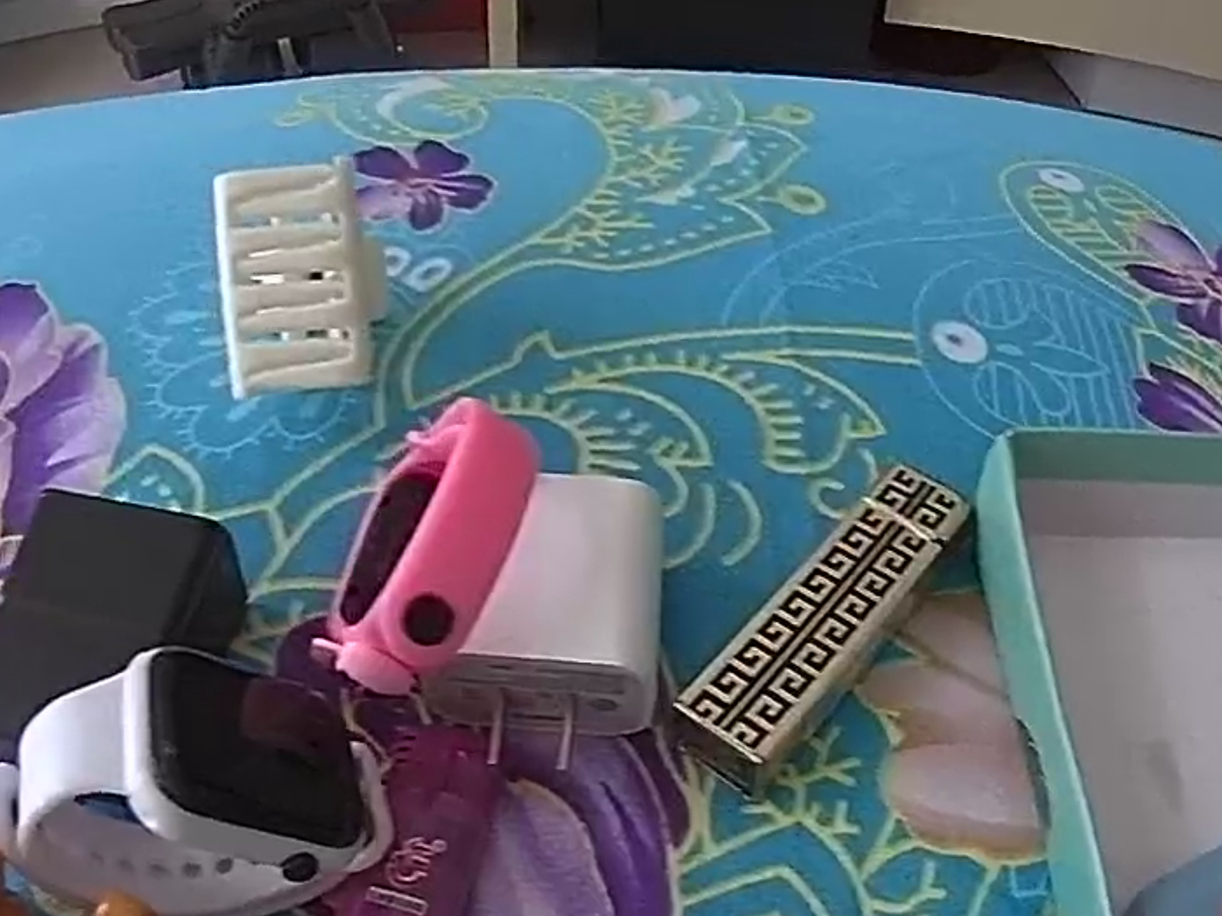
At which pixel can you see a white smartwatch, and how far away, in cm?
(189, 785), 14.3cm
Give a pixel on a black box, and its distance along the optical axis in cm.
(104, 591), 18.4cm
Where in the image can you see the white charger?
(583, 610)
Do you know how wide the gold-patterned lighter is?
Close to 2.2cm.
